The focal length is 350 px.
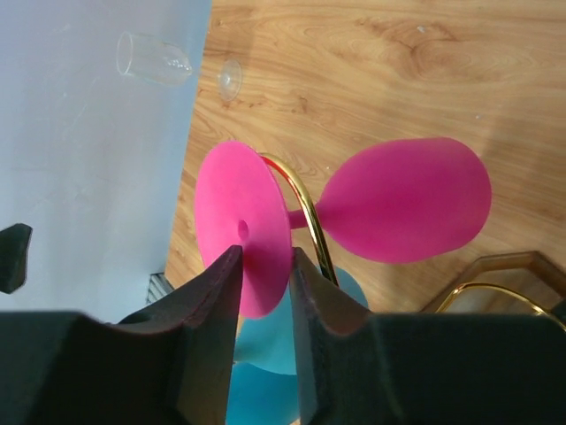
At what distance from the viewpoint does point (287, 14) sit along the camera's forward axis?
0.49 metres

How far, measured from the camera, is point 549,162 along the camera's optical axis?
287mm

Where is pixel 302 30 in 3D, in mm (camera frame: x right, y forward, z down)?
(30, 473, -248)

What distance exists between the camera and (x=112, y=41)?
0.60 metres

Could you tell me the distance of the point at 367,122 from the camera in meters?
0.41

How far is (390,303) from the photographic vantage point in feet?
1.31

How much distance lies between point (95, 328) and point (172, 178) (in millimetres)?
790

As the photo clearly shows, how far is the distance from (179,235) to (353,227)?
62.2 centimetres

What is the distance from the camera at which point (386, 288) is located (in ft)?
1.32

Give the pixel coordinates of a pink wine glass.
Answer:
(398, 212)

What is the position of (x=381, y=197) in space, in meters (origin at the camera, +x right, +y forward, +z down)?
(0.053, 0.181, -0.007)

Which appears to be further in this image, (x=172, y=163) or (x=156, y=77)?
(x=172, y=163)

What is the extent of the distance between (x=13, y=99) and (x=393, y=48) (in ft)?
1.88

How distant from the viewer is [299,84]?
18.96 inches

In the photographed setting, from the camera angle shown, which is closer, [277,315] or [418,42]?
[277,315]

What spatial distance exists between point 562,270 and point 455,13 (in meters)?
0.26

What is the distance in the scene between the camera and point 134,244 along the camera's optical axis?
0.80 metres

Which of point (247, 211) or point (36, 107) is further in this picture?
point (36, 107)
